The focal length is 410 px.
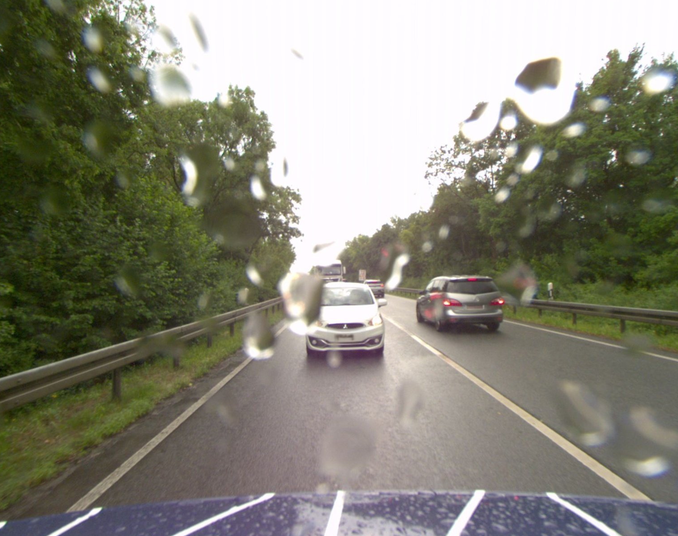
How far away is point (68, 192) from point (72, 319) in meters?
2.29

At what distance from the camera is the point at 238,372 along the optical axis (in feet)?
24.8

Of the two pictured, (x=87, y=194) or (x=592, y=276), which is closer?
(x=87, y=194)

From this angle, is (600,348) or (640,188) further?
(640,188)

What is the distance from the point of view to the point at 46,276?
7.22m

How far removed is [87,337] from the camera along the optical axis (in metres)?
7.47

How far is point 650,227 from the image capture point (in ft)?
49.6

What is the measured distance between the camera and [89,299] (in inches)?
296

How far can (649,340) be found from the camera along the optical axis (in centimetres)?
925

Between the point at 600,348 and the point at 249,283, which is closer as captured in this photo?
the point at 600,348

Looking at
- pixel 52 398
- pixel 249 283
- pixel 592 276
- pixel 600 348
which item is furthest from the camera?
pixel 249 283

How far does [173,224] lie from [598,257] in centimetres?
1688

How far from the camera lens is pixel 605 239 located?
1734 centimetres

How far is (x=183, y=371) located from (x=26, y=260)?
131 inches

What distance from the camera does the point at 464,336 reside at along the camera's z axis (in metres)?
10.9

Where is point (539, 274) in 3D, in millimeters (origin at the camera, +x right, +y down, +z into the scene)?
(9884, 364, 20030)

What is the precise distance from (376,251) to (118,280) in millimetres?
64989

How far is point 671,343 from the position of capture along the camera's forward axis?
8.81 meters

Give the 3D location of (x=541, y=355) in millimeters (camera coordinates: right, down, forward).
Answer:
(4211, 1815, 8384)

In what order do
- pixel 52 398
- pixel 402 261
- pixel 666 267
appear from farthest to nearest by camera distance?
pixel 402 261 → pixel 666 267 → pixel 52 398

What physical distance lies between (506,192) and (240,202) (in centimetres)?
1388

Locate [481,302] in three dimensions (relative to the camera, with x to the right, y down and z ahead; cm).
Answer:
(334, 81, 955)

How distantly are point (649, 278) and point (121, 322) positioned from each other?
15.8 meters
